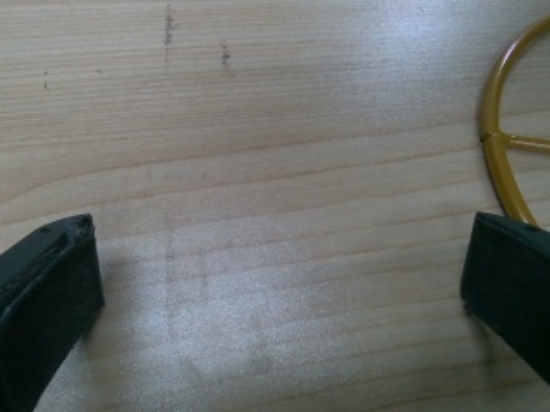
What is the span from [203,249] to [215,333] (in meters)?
0.023

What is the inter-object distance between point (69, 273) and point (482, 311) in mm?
95

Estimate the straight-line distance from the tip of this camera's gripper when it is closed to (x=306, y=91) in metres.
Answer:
0.054

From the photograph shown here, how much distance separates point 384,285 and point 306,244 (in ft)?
0.078

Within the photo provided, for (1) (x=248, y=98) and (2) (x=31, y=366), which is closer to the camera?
(2) (x=31, y=366)

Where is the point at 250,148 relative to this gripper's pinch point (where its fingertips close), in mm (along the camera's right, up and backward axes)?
(-7, 26, -8)

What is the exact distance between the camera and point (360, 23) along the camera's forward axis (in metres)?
0.152

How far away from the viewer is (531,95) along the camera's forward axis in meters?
0.140

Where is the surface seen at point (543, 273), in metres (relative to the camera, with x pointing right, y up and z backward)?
(0.048, -0.012, -0.071)

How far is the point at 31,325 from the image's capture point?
0.061 meters

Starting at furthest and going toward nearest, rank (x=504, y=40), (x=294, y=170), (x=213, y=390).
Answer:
(x=504, y=40) > (x=294, y=170) > (x=213, y=390)

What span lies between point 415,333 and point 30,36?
169mm

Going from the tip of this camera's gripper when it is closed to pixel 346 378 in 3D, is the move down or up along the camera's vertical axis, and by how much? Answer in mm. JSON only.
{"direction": "down", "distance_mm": 36}

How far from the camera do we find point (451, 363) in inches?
3.93

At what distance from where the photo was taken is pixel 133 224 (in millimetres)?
107

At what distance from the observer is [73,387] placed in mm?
77

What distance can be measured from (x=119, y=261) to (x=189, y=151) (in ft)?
0.136

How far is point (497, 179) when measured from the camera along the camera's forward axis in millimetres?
122

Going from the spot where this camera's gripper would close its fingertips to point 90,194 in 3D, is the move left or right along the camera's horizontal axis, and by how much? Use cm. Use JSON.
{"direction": "left", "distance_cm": 5.6}

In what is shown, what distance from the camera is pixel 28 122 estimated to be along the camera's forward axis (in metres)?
0.119

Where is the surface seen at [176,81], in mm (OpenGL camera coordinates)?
(-36, 45, -132)

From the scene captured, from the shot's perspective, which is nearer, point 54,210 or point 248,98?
point 54,210

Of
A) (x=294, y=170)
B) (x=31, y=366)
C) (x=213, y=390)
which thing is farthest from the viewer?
(x=294, y=170)

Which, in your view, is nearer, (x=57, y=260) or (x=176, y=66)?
(x=57, y=260)

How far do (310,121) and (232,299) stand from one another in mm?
66

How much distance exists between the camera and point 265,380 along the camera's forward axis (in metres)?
0.093

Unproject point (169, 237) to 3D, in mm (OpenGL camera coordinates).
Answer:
(-31, -9, -107)
